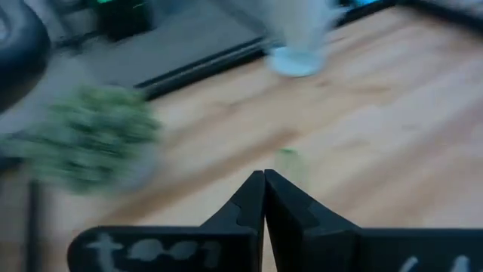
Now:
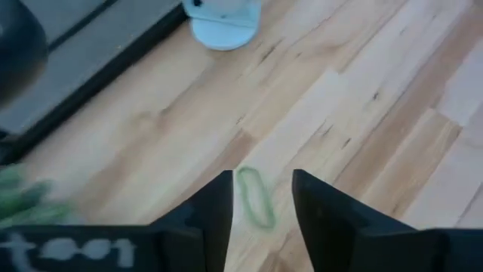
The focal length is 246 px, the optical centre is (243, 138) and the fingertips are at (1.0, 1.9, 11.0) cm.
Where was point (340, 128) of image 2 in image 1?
[371, 142]
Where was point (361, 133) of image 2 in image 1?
[390, 148]
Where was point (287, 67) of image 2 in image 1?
[337, 95]
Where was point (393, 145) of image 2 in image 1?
[417, 163]
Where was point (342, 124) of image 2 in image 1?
[374, 139]
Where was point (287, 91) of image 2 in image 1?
[333, 110]
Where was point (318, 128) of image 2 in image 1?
[352, 138]
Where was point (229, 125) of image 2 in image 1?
[281, 121]
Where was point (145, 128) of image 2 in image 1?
[216, 111]
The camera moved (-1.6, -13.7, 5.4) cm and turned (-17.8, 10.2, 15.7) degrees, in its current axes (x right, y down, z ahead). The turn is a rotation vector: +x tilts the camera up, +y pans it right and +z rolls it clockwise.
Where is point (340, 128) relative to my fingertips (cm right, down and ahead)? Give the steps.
Same point in image 1: (371, 142)
Lens distortion: small
With the camera's turn undone = (371, 142) rotated by (17.8, -10.2, -15.7) degrees = (312, 37)
Disparity in y = 37 - 128 = -91 px
Pixels from centre = 37 - 138 = -101 px
Depth = (focal length * move down - pixels from centre * move ahead) / disparity = (246 * (-13.7) - (-101) * 5.4) / (-91) = (-3370.2 - (-545.4)) / (-91) = -2824.8 / (-91) = 31.0 cm
Right of the camera ≈ 12.4 cm
Down from the camera ≈ -1.2 cm
From the fingertips = (right, down, depth) - fingertips = (12.4, -1.2, 31.0) - (1.0, 1.9, 11.0) = (11.4, -3.1, 20.0) cm
Between the fingers? no
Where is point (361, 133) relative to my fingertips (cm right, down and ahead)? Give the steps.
Same point in image 1: (390, 148)
Lens distortion: small
With the camera's turn undone = (390, 148) rotated by (17.8, -10.2, -15.7) degrees = (330, 39)
Disparity in y = 39 - 133 = -94 px
Pixels from centre = 39 - 138 = -99 px
Depth = (focal length * move down - pixels from centre * move ahead) / disparity = (246 * (-13.7) - (-99) * 5.4) / (-94) = (-3370.2 - (-534.6)) / (-94) = -2835.6 / (-94) = 30.2 cm
Right of the camera = (x - centre x) * depth / focal length = (361 - 243) * 30.2 / 246 = 14.5 cm
Down from the camera = (y - centre y) * depth / focal length = (133 - 138) * 30.2 / 246 = -0.6 cm
From the fingertips = (right, down, depth) - fingertips = (14.5, -0.6, 30.2) - (1.0, 1.9, 11.0) = (13.5, -2.5, 19.2) cm
Between the fingers? no
